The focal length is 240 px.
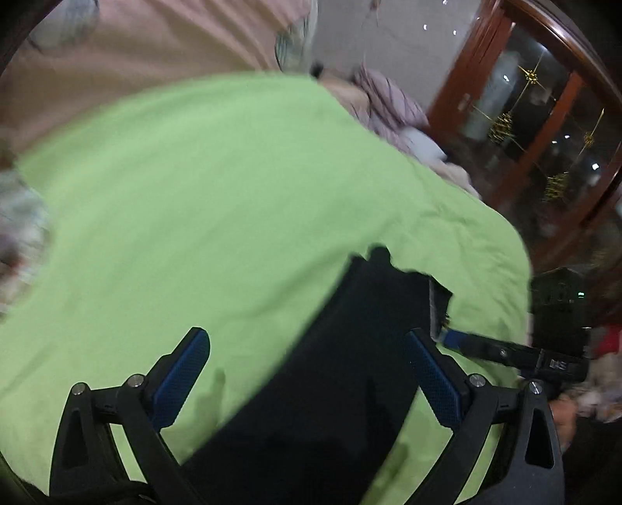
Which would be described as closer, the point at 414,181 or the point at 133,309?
the point at 133,309

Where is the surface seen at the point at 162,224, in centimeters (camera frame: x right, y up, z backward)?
(-13.8, 3.5, -19.9)

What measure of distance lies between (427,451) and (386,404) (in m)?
0.076

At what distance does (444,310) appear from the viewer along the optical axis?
210 mm

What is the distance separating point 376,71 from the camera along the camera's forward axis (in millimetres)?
1003

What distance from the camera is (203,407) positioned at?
0.448 ft

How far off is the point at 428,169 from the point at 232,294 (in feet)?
1.504

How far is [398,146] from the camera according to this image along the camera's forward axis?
3.338 feet

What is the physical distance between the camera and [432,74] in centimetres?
100.3

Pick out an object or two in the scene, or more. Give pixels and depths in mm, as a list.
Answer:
- green sheet (214,194): 235 mm
- dark pants (331,388): 153 mm

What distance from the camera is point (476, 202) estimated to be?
40.3cm

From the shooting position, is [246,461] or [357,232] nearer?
[246,461]

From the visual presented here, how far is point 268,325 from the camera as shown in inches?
7.20

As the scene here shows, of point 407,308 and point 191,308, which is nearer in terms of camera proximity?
point 191,308

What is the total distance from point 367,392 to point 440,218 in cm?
30.4

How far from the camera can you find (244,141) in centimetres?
29.2

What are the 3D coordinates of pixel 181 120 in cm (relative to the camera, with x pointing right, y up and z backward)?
(-18.0, 20.4, -26.8)

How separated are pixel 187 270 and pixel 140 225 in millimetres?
73
